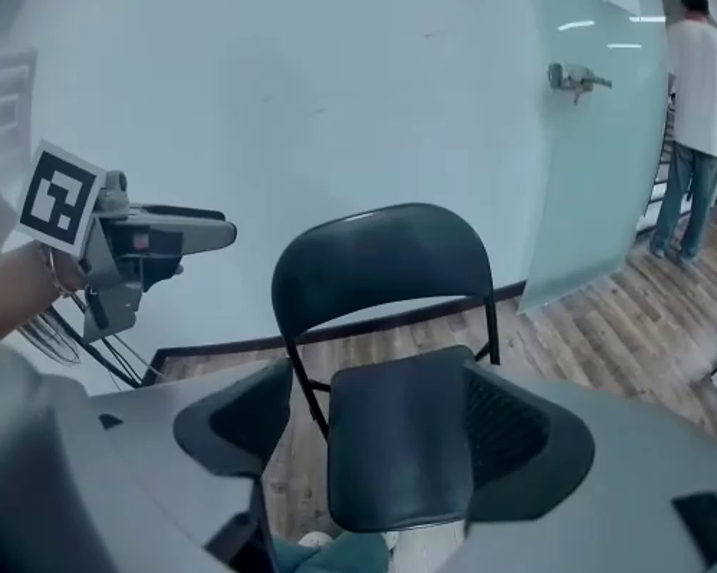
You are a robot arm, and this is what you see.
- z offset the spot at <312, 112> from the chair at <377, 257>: 10 cm
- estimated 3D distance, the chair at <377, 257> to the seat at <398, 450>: 42 cm
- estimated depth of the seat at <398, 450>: 42 cm
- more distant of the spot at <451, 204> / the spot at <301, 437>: the spot at <301, 437>
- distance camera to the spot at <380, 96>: 46 cm
